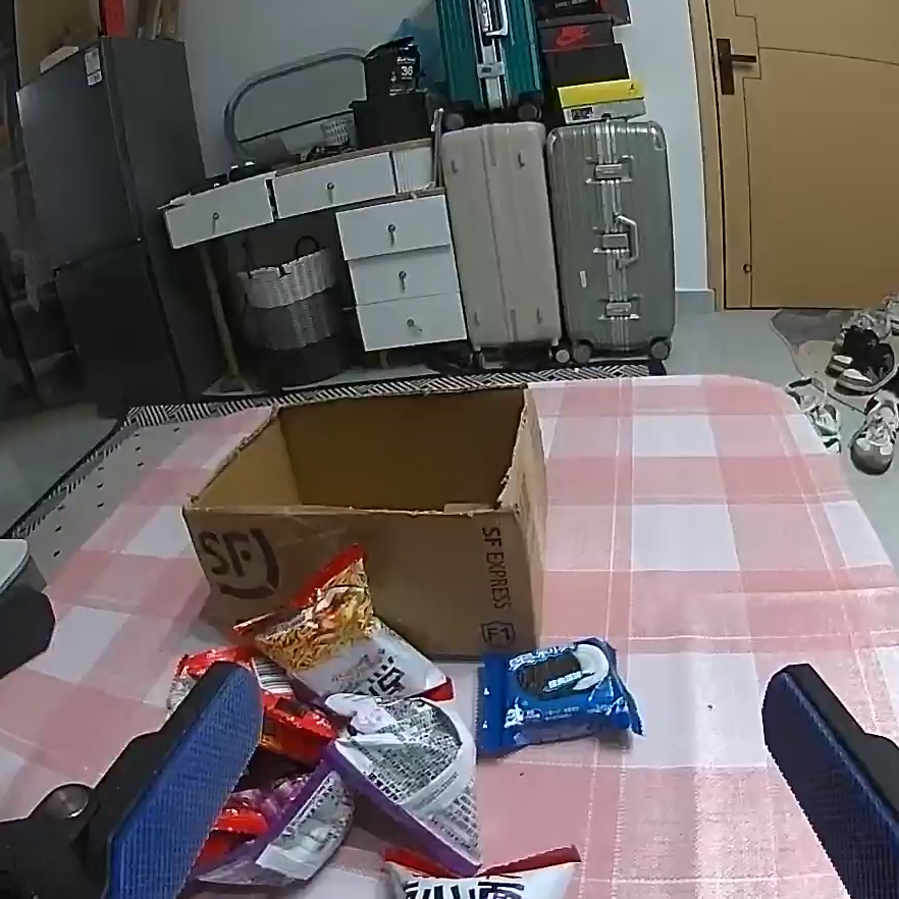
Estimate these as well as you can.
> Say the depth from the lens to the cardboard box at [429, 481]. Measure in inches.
about 20.4 in
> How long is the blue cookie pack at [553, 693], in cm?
about 8.4 cm
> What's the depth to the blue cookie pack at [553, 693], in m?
about 0.333 m
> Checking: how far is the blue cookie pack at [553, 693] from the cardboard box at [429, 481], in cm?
about 23.9 cm
